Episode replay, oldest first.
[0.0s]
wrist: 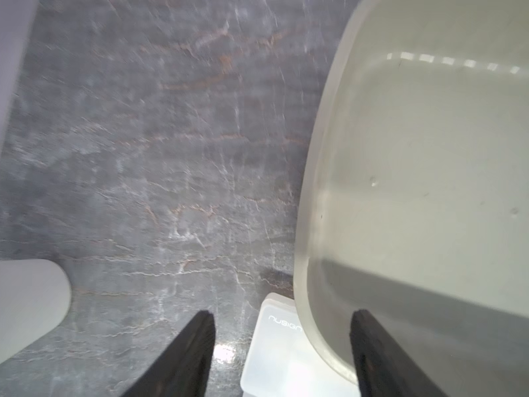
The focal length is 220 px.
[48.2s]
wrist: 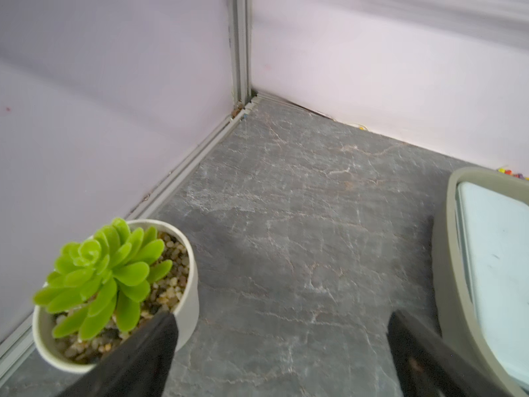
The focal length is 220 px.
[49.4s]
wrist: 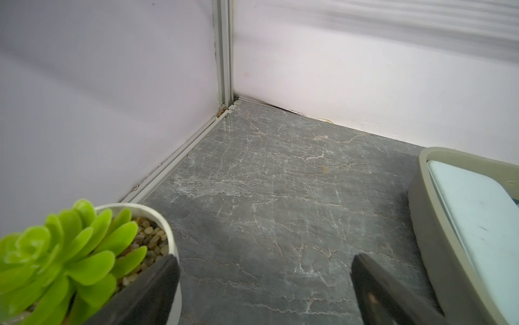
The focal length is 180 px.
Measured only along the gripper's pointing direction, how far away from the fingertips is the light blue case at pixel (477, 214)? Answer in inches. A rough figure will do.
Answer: 3 in.
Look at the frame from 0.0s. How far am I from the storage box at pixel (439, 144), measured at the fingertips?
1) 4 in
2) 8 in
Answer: 2
